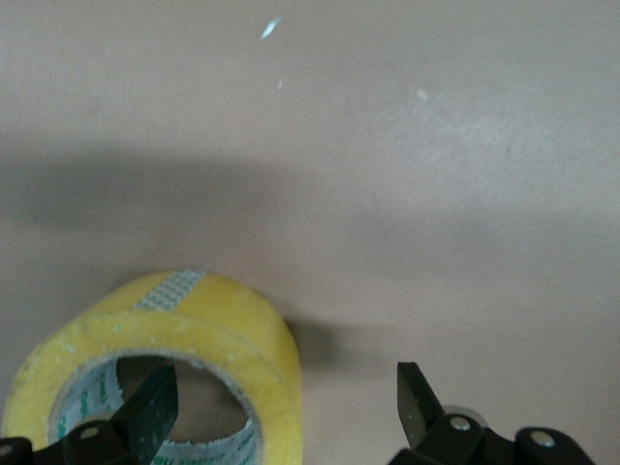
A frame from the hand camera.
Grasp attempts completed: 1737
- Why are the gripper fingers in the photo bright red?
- The gripper fingers are not red; they are black.
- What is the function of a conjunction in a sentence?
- A conjunction joins words, phrases or clauses together.
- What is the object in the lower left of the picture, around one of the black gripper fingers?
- A roll of yellow tape
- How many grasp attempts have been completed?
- 1737 grasp attempts
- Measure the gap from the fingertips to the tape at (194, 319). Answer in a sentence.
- The tape at (194, 319) is located 2.3 in from the end effector's fingertips.
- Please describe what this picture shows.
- A roll of yellow tape rests on a plain, pale surface, with the black fingers of a gripper visible along the lower edge.
